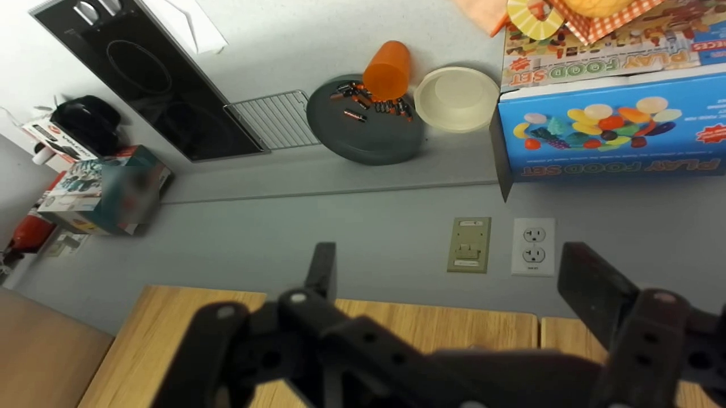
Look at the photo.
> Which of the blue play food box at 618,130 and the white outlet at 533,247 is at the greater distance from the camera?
the white outlet
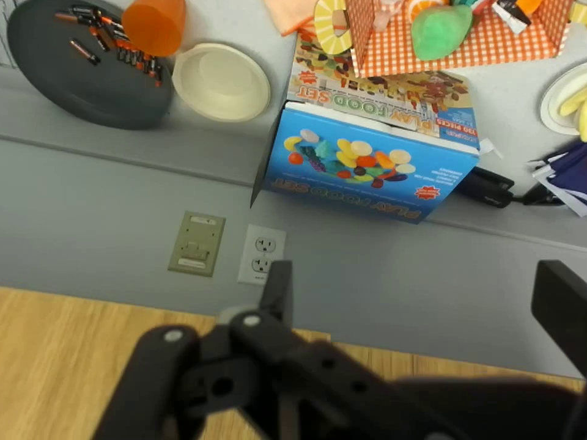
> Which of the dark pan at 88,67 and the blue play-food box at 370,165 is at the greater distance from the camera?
the dark pan
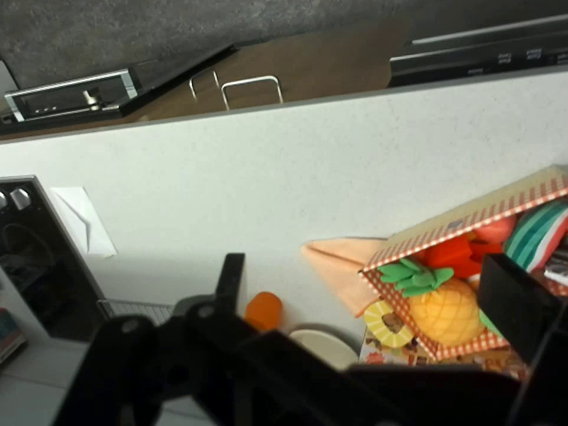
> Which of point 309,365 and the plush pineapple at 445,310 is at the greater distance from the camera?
the plush pineapple at 445,310
